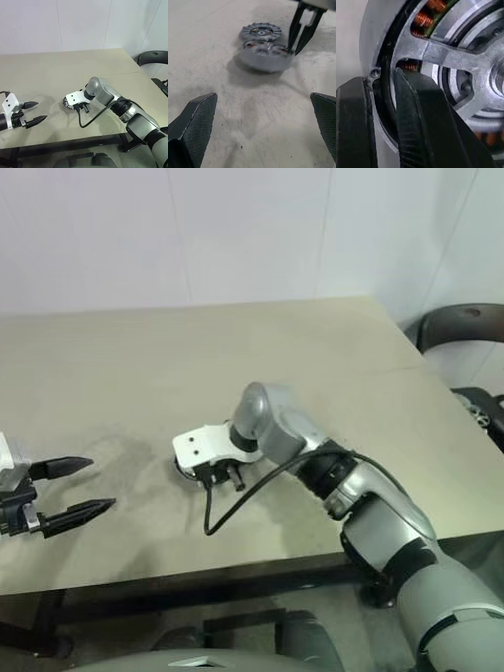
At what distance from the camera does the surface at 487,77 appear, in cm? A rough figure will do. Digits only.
11
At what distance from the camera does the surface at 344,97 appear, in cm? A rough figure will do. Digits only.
8
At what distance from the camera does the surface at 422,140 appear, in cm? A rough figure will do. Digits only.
7
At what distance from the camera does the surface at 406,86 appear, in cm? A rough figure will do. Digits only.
9
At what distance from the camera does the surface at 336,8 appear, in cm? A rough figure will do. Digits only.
13
